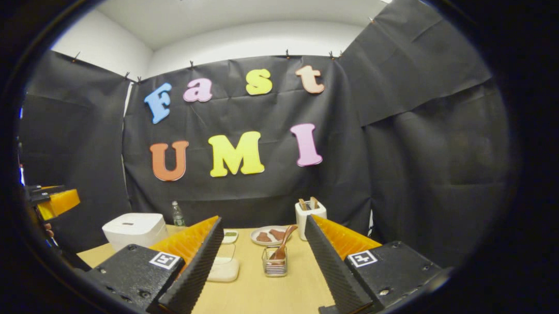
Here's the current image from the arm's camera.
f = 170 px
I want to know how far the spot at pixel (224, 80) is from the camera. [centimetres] 109.5 centimetres
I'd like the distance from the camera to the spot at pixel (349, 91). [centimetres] 110.0 centimetres
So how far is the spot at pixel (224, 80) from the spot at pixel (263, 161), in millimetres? 775 millimetres
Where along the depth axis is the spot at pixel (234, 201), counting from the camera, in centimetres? 96.7 centimetres
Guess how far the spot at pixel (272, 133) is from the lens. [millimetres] 1067 millimetres
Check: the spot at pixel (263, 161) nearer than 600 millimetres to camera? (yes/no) No
